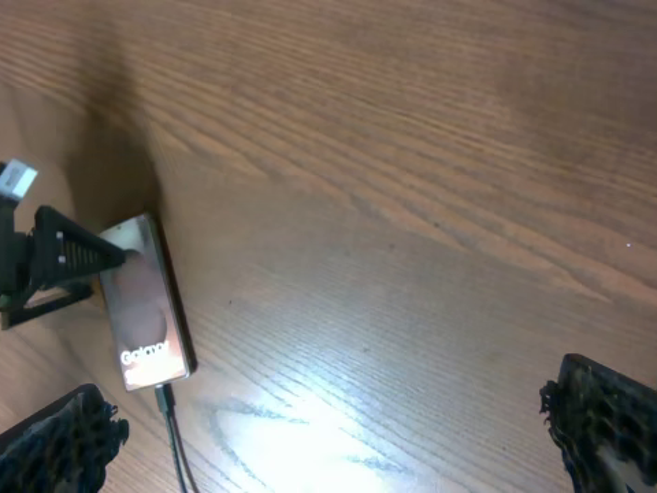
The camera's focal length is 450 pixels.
[request] Distance of the point at 615,65 relative to the point at 630,132?
A. 0.052 metres
B. 0.089 metres
[reply] A
[request] What distance separates the point at 357,55 from the camera?
A. 0.842 metres
B. 0.570 metres
C. 0.386 metres
D. 1.242 metres
[reply] C
[request] camera to the point at 414,296 distance pls
A. 0.362 metres
B. 0.081 metres
C. 0.766 metres
D. 0.171 metres
[reply] A
[request] Tell me the distance between the camera and the point at 630,132.
A. 0.070 metres
B. 0.327 metres
C. 0.151 metres
[reply] B
